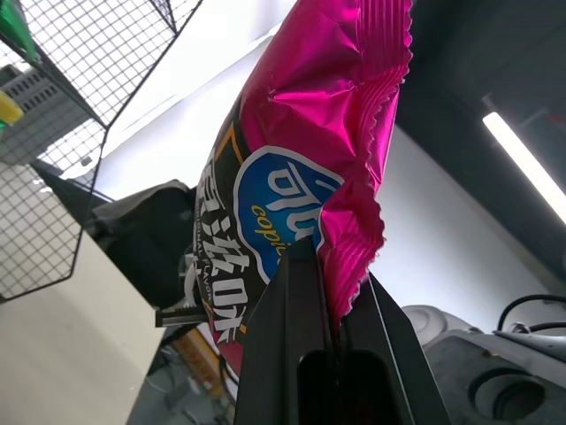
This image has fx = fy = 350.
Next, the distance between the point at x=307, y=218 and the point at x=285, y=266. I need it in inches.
1.0 inches

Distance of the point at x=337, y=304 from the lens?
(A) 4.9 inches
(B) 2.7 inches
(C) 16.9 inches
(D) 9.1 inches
(B) 2.7 inches

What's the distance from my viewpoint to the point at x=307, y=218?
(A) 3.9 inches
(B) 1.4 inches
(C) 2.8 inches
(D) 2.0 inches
(A) 3.9 inches

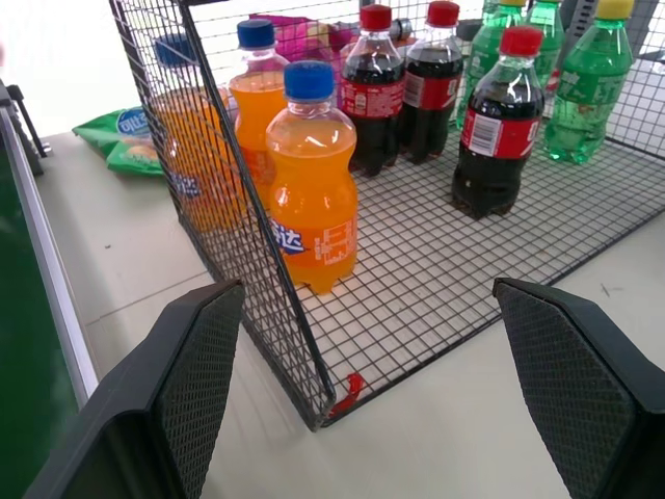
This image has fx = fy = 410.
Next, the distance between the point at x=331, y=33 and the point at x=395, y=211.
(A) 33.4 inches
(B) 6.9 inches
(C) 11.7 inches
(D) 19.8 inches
(C) 11.7 inches

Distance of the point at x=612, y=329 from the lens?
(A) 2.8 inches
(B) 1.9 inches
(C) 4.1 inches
(A) 2.8 inches

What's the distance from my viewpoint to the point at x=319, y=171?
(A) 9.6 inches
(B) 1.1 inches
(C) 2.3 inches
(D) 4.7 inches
(A) 9.6 inches

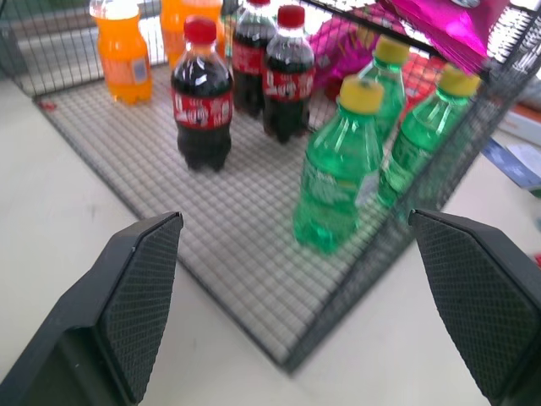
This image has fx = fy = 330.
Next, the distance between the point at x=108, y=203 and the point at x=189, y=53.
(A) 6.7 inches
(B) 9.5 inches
(A) 6.7 inches

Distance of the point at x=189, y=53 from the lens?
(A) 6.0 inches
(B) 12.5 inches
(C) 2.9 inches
(B) 12.5 inches

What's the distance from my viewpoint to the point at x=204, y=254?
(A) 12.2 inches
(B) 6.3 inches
(A) 12.2 inches

